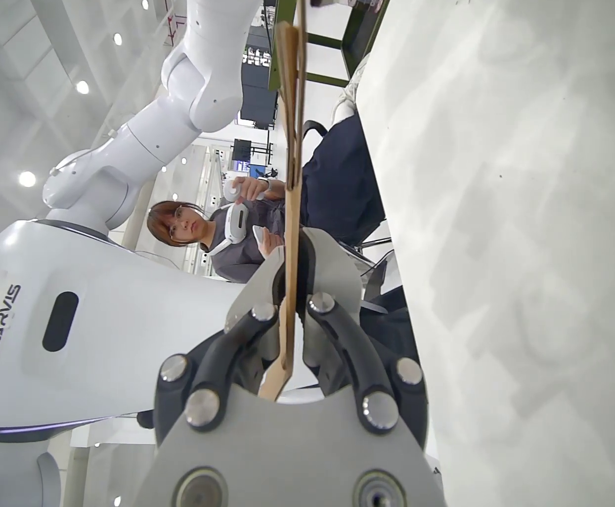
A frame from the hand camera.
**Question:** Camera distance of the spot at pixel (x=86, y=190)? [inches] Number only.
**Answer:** 14.6

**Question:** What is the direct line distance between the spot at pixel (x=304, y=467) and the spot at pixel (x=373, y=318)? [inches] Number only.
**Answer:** 29.0

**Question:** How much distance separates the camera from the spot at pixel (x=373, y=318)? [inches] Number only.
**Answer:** 29.2

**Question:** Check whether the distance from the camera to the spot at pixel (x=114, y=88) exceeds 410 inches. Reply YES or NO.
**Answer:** NO

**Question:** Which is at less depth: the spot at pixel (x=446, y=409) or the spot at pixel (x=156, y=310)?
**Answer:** spot at pixel (x=446, y=409)

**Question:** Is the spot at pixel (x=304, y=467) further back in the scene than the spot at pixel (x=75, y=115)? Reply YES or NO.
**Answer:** NO

